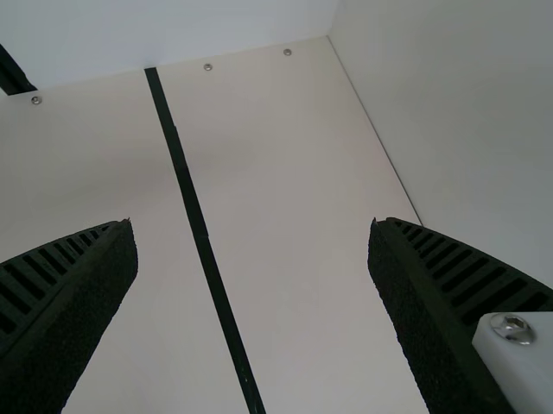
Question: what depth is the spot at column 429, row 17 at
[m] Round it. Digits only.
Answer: 0.40

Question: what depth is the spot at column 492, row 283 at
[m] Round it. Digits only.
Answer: 0.08

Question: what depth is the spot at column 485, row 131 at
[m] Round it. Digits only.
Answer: 0.37

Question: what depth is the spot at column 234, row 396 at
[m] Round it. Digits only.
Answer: 0.40

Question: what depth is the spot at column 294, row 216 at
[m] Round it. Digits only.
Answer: 0.48

